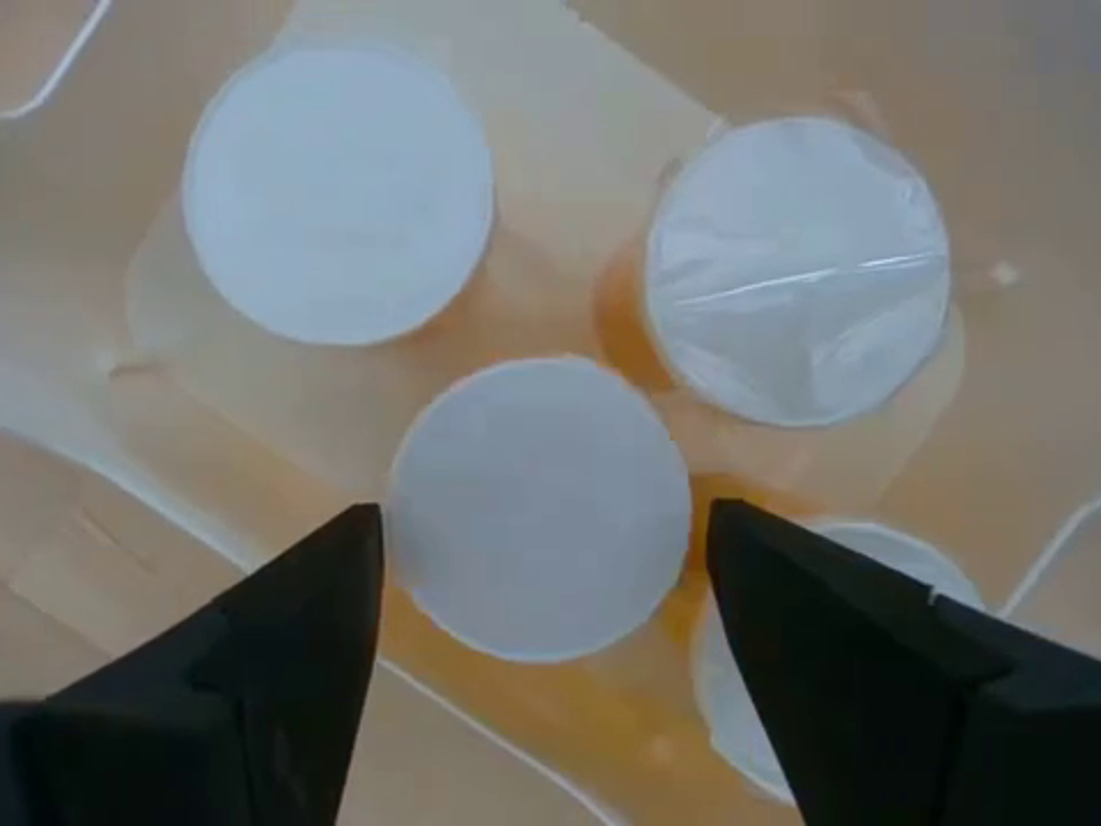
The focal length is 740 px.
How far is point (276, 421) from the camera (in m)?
0.175
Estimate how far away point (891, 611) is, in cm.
7.2
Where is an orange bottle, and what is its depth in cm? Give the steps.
Location: (540, 510)
Edge pixels: (519, 362), (557, 662)
Apparent span = sqrt((557 - 519)^2 + (662 - 362)^2) = 302 px
True span ≈ 4.2 cm
Depth = focal length * true span / apparent span = 740 * 4.2 / 302 = 10.3 cm
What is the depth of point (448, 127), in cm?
10.7
